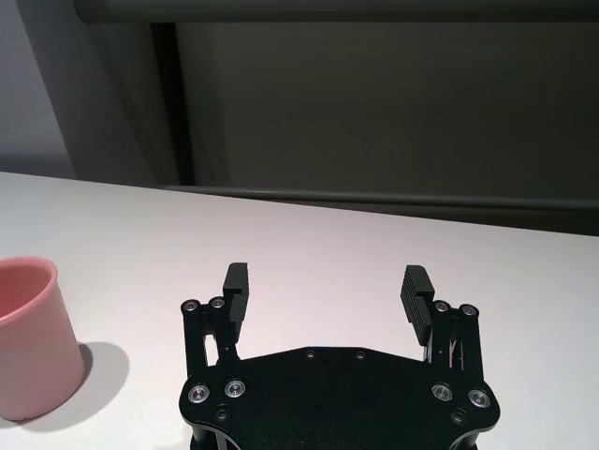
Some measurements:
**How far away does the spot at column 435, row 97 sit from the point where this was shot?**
About 830mm

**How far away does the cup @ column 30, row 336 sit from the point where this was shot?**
About 204mm

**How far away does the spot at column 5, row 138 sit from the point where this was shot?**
About 606mm

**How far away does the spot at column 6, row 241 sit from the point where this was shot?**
About 407mm

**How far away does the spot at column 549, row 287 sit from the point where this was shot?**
About 337mm

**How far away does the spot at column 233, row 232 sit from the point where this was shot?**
About 424mm

